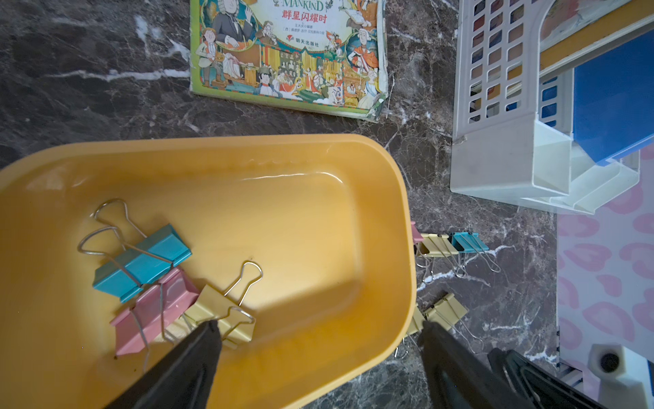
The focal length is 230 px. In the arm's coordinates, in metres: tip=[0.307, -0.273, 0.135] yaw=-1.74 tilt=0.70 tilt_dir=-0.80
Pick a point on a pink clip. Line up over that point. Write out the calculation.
Pink clip: at (180, 291)
Going straight down, the gripper lands at: (260, 276)
Gap right in the image ≈ -0.058 m
Gap up in the image ≈ -0.001 m
Image right, in the arm's axes = (cos(yaw), sin(yaw)) = (cos(-1.74), sin(-1.74)) = (-0.168, -0.986)
Image up, in the arm's axes = (-sin(yaw), cos(yaw)) = (0.986, -0.168)
Move = gap right * image right + gap up * image up = -0.058 * (-0.168, -0.986) + (-0.001) * (0.986, -0.168) = (0.009, 0.057) m
Target = tip + move = (0.307, -0.273) + (0.009, 0.057) = (0.316, -0.216) m
Length of the move = sqrt(0.009^2 + 0.057^2) = 0.058 m
Already lined up (within 0.02 m)? 0.058 >= 0.02, so no
